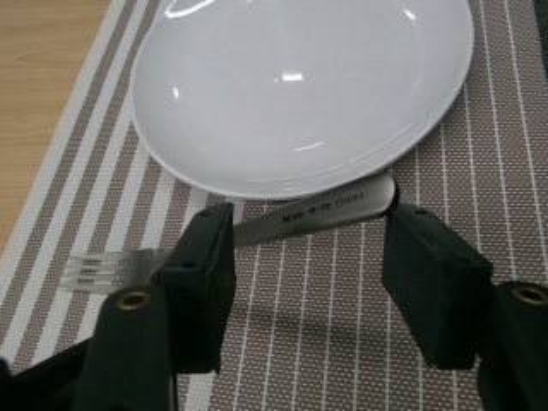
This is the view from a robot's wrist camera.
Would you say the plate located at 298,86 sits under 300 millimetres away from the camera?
Yep

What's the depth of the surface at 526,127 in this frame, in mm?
Approximately 183 millimetres

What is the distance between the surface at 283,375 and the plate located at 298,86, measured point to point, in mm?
Approximately 159 millimetres

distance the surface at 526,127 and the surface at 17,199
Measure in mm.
Approximately 301 millimetres

